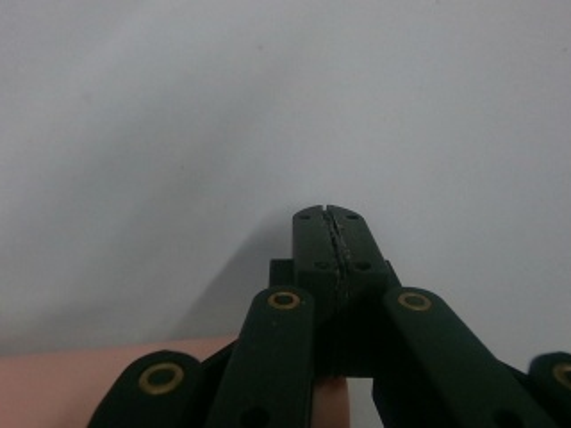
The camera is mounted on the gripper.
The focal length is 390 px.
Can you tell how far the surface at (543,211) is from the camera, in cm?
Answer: 12.9 cm
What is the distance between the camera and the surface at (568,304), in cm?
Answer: 12.1 cm
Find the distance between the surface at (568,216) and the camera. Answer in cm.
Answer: 12.9 cm
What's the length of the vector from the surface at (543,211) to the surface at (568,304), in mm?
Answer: 31 mm
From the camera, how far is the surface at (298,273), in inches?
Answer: 3.0 in
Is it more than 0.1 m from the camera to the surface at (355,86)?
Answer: yes
